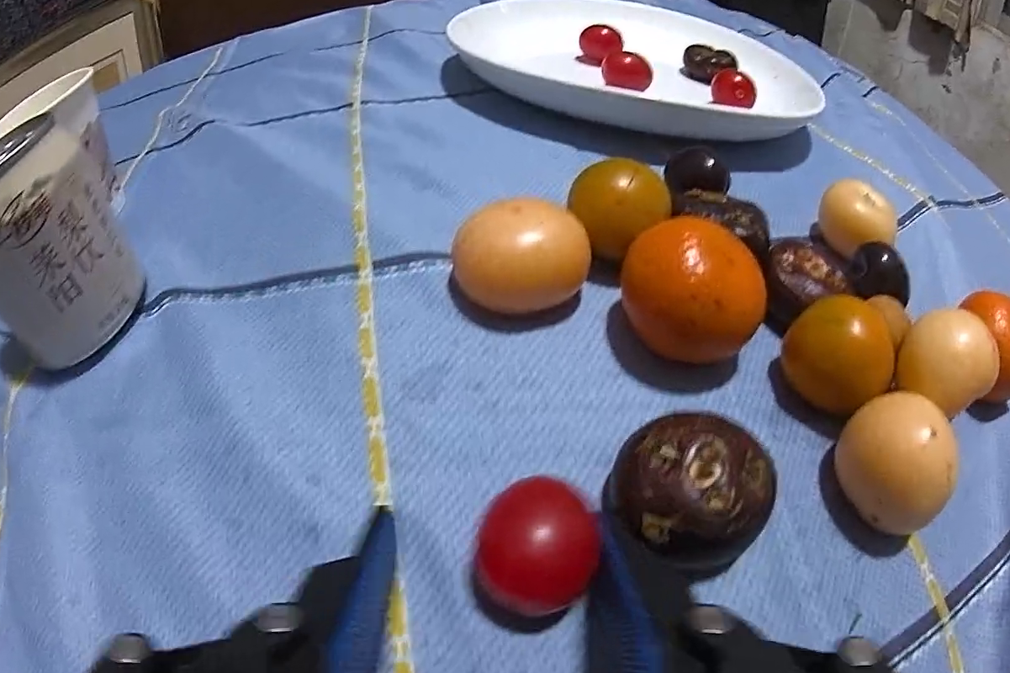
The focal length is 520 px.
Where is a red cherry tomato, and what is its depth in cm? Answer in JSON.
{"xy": [539, 545], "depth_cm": 10.2}
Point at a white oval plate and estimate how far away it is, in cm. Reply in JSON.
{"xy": [518, 51], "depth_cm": 31.0}
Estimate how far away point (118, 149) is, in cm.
27.6
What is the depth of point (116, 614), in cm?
10.8
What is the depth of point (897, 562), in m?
0.117
